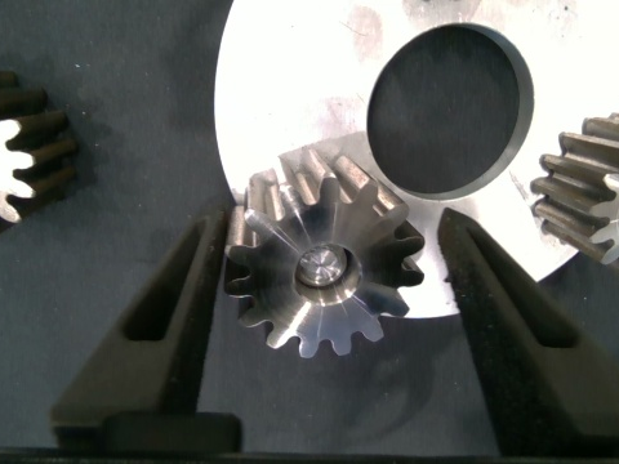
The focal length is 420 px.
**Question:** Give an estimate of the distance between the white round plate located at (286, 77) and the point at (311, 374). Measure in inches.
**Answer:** 4.3

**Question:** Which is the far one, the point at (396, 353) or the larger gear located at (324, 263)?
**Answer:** point at (396, 353)

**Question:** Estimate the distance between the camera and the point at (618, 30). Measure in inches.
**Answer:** 4.9

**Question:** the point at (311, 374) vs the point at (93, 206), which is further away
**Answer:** point at (311, 374)

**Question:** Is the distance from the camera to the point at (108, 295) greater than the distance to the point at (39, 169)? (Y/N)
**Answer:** Y.

